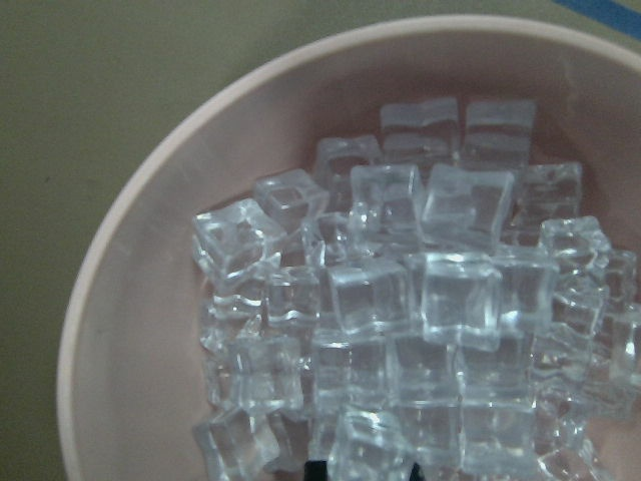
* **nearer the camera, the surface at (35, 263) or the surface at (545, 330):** the surface at (545, 330)
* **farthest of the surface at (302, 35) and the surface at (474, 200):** the surface at (302, 35)
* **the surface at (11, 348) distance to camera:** 219 mm
